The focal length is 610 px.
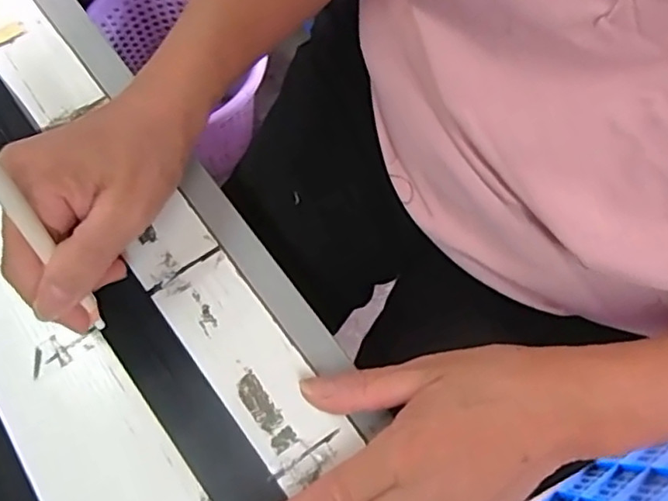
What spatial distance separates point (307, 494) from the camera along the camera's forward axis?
28.7 cm

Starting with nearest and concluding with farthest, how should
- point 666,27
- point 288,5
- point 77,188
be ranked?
point 666,27
point 77,188
point 288,5

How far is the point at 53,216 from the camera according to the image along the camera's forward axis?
26.6 centimetres

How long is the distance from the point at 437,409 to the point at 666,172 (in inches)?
5.47

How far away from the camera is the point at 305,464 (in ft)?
1.001

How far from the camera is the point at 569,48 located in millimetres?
248

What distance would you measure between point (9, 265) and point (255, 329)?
12.2 cm

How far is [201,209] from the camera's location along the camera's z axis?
34.1cm

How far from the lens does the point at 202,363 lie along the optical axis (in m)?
0.316

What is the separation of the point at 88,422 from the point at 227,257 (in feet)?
0.357

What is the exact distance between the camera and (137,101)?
0.293 metres

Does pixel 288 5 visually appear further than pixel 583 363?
Yes

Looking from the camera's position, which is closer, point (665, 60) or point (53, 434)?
point (665, 60)

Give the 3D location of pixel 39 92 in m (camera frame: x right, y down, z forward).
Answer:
(-0.171, -0.092, 0.351)

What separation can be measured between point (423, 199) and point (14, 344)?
255mm

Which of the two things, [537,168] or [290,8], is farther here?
[290,8]

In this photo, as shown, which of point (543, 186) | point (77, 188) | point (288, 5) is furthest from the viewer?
point (288, 5)

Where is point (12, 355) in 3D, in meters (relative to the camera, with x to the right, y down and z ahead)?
(-0.166, 0.054, 0.311)

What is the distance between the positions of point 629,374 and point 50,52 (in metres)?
0.359

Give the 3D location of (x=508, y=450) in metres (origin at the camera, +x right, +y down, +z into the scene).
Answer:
(0.079, 0.091, 0.283)

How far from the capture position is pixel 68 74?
35.3 cm

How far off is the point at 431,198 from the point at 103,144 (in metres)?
0.209

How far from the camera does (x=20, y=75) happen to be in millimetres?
354
